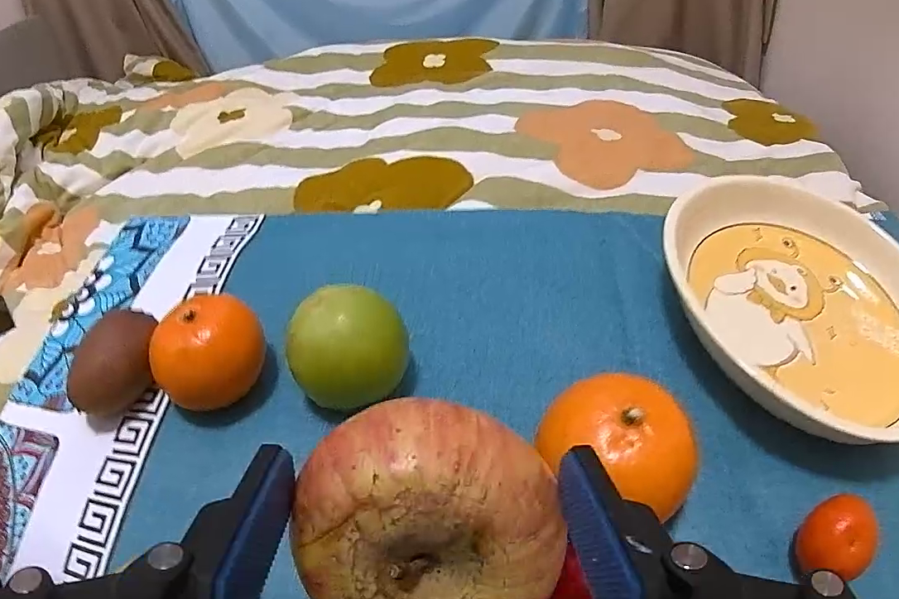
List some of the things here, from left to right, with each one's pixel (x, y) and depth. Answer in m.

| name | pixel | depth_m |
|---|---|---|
| brown avocado | [110, 369] | 0.213 |
| green apple | [347, 347] | 0.198 |

